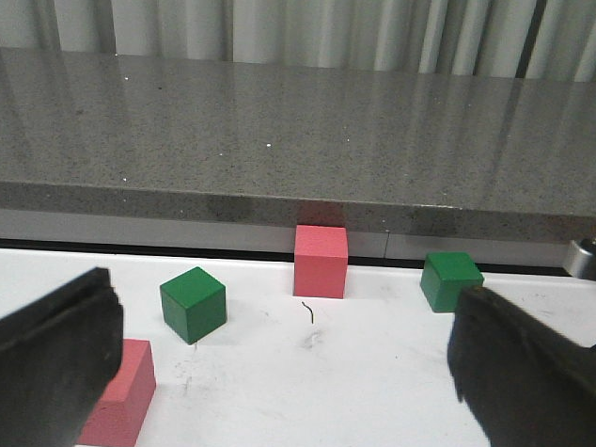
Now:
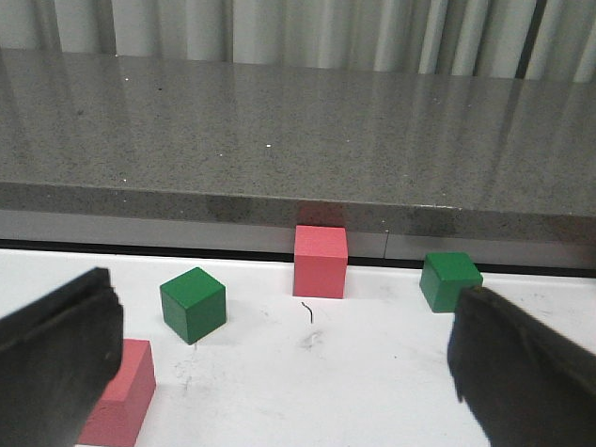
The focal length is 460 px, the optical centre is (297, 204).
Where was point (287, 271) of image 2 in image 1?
[287, 271]
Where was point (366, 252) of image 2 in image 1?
[366, 252]
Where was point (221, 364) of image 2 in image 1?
[221, 364]
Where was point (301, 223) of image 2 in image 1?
[301, 223]
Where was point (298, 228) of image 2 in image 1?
[298, 227]
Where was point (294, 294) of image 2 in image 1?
[295, 293]
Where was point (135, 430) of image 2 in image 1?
[136, 430]
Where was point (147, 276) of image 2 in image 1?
[147, 276]
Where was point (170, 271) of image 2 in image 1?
[170, 271]
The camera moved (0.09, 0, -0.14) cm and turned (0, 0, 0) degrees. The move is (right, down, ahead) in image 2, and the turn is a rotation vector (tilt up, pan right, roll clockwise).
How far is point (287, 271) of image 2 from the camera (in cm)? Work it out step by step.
Same point in image 1: (287, 271)
Lens distortion: small
Without the rotation = (287, 271) rotated by (0, 0, 0) degrees = (287, 271)
Parallax in x = 287 - 287 = 0 px, too small to triangulate
Estimated depth ≈ 57.6 cm
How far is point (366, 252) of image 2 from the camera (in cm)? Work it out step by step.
Same point in image 1: (366, 252)
Lens distortion: small
Without the rotation = (366, 252) rotated by (0, 0, 0) degrees = (366, 252)
Parallax in x = 366 - 366 = 0 px, too small to triangulate
Estimated depth ≈ 59.6 cm
